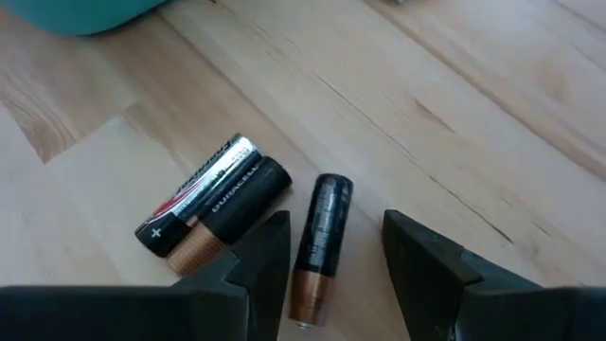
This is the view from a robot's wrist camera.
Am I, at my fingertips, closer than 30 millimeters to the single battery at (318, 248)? Yep
